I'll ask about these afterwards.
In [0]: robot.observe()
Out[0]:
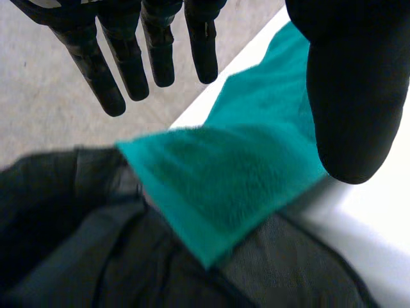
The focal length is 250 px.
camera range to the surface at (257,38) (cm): 73.3
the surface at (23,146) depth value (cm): 53.6
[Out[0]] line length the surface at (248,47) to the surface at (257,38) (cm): 4.5
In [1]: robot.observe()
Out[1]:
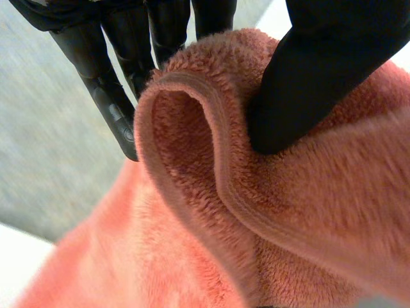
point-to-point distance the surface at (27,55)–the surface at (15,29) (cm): 4.5
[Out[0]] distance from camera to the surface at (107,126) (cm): 61.0
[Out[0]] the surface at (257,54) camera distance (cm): 60.0
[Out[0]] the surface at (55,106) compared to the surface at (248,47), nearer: surface at (55,106)
